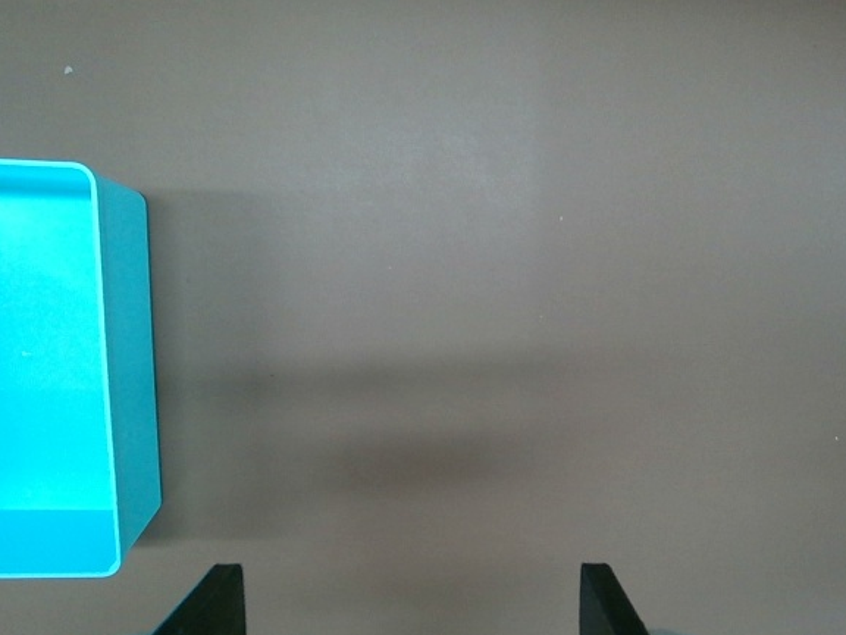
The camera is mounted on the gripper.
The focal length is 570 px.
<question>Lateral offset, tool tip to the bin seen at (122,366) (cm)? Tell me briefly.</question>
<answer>Laterally, the bin seen at (122,366) lies away from the gripper tips by 25.5 cm left.</answer>
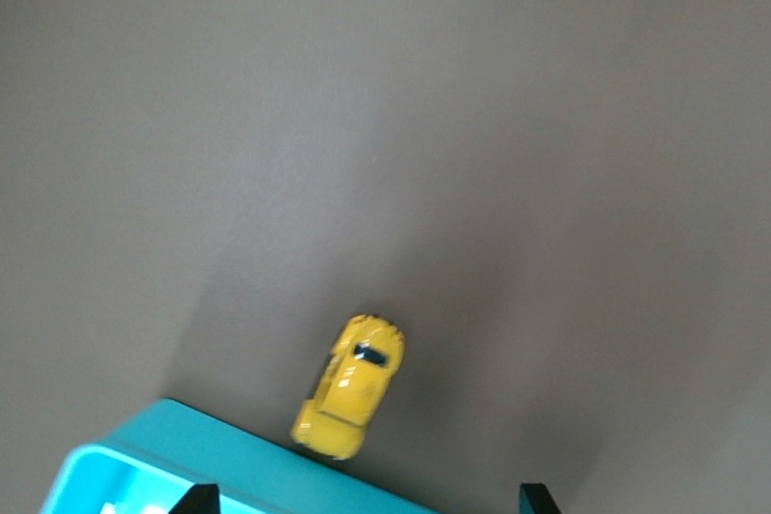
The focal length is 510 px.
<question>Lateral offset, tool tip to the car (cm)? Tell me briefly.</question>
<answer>Laterally, the car lies away from the gripper tips by 2.5 cm left.</answer>
